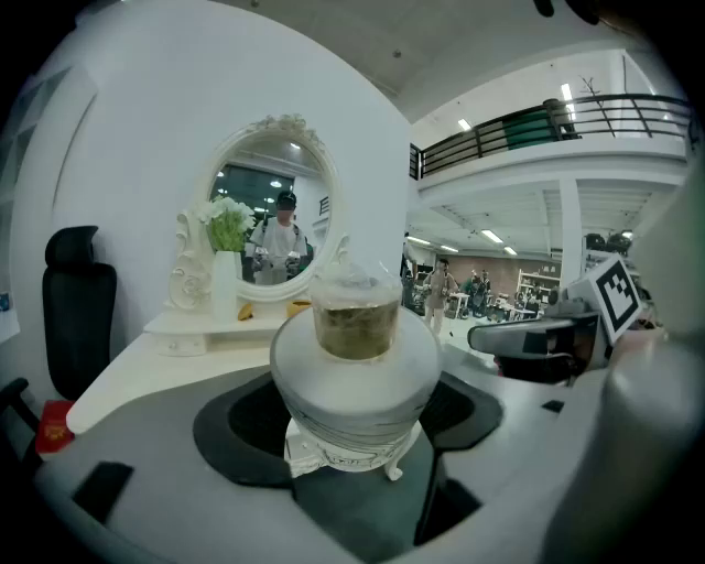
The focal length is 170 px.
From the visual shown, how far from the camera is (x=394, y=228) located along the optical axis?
32.79 inches

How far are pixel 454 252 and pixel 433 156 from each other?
289.9 centimetres

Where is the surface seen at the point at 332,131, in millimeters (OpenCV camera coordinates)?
(-89, -639, 563)

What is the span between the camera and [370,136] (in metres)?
0.667

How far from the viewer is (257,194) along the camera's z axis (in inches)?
20.12

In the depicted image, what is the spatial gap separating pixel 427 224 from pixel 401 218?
3598mm

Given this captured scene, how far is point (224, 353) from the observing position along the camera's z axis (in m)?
0.402

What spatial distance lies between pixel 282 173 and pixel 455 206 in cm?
353.7

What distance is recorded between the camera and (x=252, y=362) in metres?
0.400

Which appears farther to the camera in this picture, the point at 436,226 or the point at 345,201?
the point at 436,226

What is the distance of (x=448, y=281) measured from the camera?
262.0 cm

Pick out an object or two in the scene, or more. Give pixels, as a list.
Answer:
- small bottle (353, 364)

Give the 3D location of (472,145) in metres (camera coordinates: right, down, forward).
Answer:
(1.982, -2.264, 1.949)

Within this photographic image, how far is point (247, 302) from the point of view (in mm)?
500

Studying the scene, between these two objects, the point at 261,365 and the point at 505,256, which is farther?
the point at 505,256

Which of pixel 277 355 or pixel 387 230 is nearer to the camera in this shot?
pixel 277 355

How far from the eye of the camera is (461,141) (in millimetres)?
2089

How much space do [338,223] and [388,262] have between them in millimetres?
337
